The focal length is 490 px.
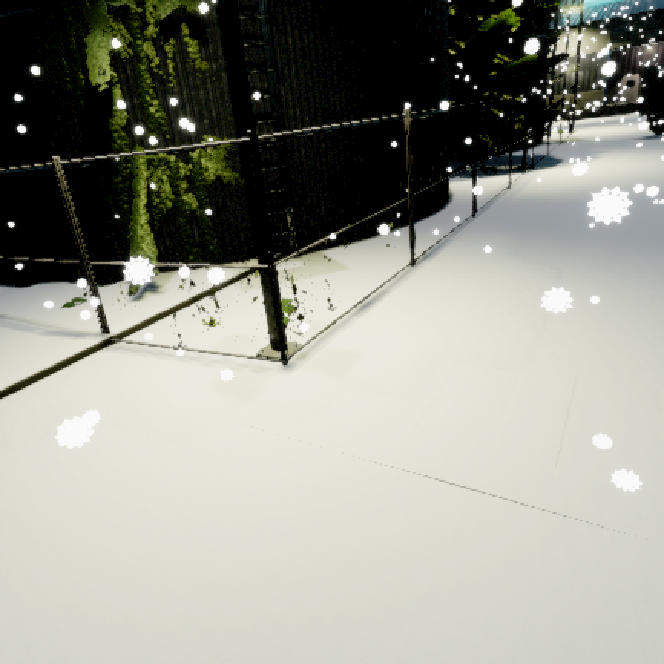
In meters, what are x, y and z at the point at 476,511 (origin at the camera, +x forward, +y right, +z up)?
(4.37, 1.22, -1.54)

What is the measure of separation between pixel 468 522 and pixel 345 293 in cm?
587

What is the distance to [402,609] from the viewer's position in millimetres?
3579

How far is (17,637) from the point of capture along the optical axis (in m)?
3.55

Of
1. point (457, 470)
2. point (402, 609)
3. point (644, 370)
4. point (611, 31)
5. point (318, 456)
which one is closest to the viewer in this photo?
point (402, 609)

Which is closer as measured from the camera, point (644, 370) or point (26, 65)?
point (644, 370)

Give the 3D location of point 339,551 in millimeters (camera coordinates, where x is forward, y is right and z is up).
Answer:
(4082, 47, -1792)

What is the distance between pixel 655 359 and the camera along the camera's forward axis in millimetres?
6476

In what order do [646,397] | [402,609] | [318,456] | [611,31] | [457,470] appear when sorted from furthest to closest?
1. [611,31]
2. [646,397]
3. [318,456]
4. [457,470]
5. [402,609]

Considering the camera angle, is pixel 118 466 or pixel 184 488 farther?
pixel 118 466

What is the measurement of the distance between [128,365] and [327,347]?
313 centimetres

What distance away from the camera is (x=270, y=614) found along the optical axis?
3596 millimetres

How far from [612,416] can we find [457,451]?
1.75m

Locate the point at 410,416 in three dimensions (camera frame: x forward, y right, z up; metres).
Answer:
(5.77, 0.88, -0.97)

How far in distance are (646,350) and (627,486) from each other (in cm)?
439

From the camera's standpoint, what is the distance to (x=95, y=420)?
4.94 m

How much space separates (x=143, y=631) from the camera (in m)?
3.53

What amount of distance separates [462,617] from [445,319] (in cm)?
502

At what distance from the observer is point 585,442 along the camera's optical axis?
5.11m

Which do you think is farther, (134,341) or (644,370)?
(134,341)

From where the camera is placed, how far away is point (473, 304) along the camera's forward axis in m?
8.42

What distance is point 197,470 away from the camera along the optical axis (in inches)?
203

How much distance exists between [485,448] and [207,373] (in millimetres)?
3856
